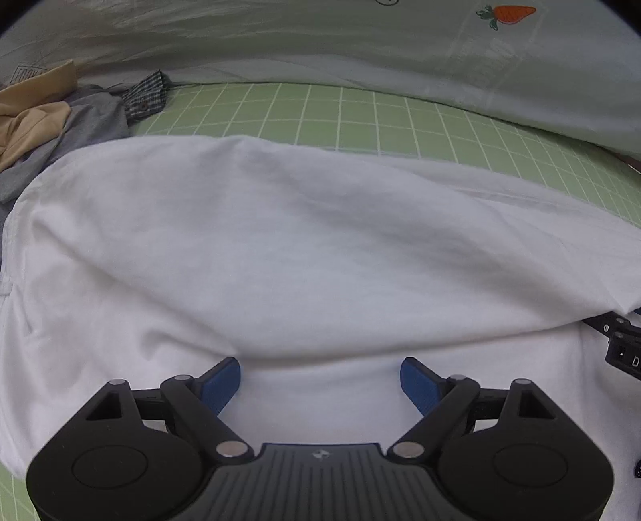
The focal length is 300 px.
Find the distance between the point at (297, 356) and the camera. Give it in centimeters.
14.6 cm.
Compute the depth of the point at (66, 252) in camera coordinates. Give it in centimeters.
15.9 cm.
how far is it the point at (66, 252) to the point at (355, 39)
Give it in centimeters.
35.9 cm.
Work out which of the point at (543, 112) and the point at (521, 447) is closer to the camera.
The point at (521, 447).
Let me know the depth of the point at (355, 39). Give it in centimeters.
25.1 cm.
